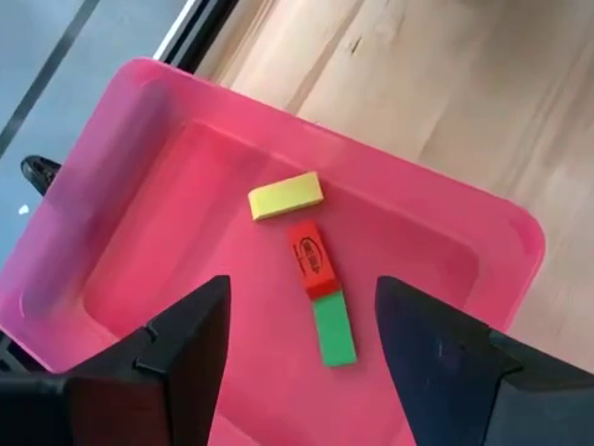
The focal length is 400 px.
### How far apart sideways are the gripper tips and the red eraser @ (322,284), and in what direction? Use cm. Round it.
right 2

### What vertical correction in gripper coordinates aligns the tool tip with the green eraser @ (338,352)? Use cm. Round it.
down 9

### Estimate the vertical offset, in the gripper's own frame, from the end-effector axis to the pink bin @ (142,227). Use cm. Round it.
down 5

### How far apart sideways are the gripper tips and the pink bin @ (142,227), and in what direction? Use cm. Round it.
left 11

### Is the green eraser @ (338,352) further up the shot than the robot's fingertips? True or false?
False.

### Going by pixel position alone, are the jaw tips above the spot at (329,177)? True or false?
False.

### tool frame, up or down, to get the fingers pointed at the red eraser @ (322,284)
down

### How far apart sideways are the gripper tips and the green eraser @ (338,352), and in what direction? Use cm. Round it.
right 3

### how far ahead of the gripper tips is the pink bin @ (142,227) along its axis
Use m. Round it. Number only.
0.19

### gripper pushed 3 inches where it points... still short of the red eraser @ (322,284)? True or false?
True.

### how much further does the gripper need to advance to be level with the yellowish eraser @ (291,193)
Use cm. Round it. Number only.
16

